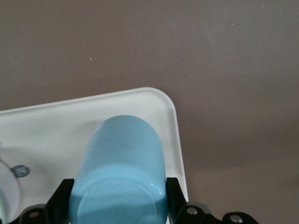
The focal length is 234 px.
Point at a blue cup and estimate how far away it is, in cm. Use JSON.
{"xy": [119, 179], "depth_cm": 12.3}
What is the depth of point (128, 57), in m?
0.275
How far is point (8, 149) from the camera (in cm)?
28.4
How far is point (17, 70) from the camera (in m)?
0.275
